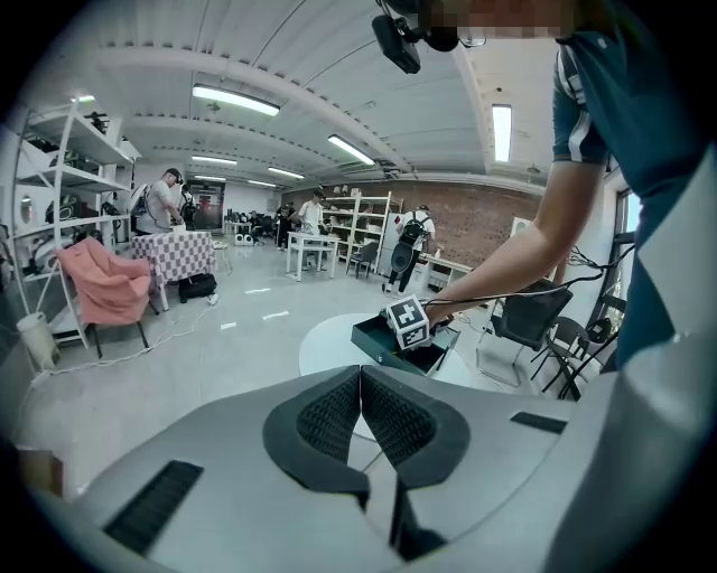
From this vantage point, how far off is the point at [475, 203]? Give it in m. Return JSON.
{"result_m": 3.38}

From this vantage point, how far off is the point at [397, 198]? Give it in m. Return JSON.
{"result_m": 4.62}

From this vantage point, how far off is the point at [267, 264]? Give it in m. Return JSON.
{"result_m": 3.82}

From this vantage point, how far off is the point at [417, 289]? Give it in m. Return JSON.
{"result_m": 4.11}

